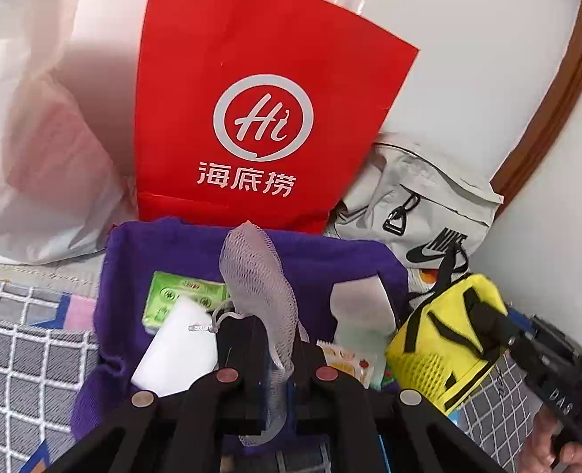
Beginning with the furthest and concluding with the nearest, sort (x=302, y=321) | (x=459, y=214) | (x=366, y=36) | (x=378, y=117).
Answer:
(x=459, y=214) > (x=302, y=321) > (x=378, y=117) > (x=366, y=36)

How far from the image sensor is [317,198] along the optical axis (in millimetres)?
295

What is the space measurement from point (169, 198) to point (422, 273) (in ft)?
1.32

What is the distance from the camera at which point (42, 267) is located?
0.637ft

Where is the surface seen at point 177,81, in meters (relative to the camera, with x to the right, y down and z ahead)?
(-0.087, -0.124, 0.175)

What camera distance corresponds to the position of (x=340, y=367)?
23.3 cm

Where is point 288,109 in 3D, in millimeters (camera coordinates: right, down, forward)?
(-1, -108, 212)

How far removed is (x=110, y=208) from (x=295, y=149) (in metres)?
0.20

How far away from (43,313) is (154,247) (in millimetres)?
138

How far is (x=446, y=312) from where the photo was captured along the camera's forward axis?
0.497ft

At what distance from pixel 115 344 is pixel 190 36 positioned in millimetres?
241

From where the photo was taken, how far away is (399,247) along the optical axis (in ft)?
1.20

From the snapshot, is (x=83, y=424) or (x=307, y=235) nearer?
(x=83, y=424)

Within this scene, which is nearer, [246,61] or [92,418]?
[92,418]

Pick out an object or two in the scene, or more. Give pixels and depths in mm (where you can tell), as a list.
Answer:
- white plastic bag [9, 123]
- orange-print sachet [348, 359]: 240 mm
- pale tissue pack [361, 312]: 262 mm
- purple cloth bin [123, 264]: 217 mm
- red paper bag [260, 96]: 199 mm
- white mesh pouch [255, 281]

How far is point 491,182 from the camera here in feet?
1.75

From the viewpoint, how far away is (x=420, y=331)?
13.6 centimetres

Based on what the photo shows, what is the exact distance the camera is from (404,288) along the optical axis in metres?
0.33
